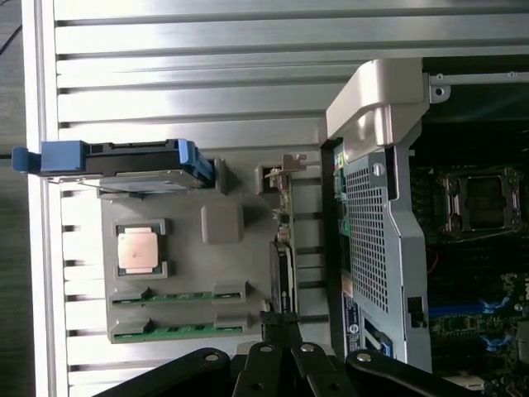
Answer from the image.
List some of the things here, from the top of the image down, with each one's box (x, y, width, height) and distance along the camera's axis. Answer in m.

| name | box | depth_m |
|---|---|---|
| CPU processor | [115, 219, 53, 61] | 0.350 |
| green RAM stick | [112, 292, 129, 14] | 0.352 |
| green RAM stick | [114, 323, 129, 19] | 0.347 |

